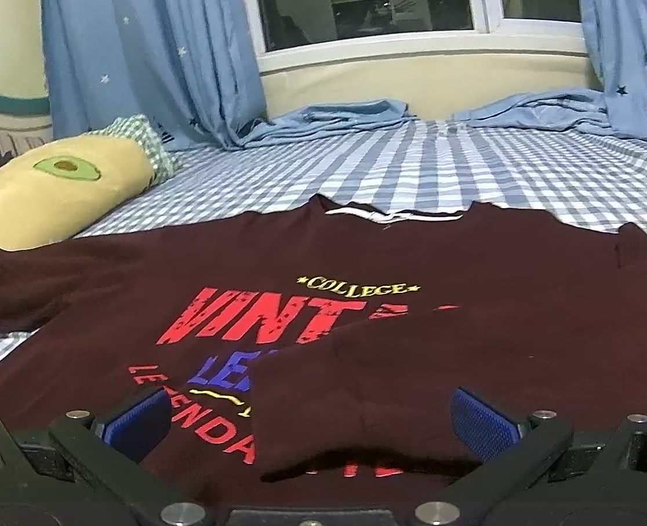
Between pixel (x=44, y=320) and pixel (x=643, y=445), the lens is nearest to pixel (x=643, y=445).
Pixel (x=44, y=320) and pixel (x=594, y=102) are 136 cm apart.
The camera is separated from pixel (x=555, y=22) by 115 cm.
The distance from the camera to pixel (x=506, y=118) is 115 cm.
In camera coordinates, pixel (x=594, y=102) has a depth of 102 cm.
